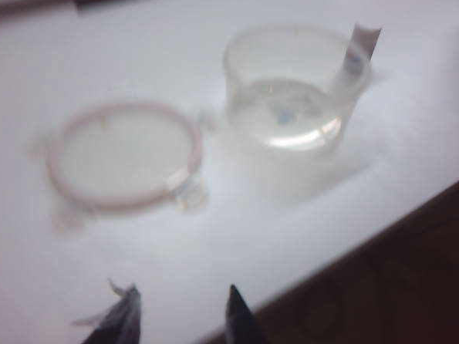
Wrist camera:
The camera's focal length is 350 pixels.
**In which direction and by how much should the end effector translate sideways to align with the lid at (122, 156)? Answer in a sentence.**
Measured left/right from the fingertips, the lid at (122, 156) sits 3.8 in to the left.

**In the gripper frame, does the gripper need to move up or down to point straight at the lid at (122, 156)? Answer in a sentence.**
For pointing at the lid at (122, 156), the required vertical shift in the gripper frame is down.

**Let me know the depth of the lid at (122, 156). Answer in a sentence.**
The camera is separated from the lid at (122, 156) by 14.7 in.

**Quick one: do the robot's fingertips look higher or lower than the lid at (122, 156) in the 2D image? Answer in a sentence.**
In the 2D image, the robot's fingertips appear lower than the lid at (122, 156).

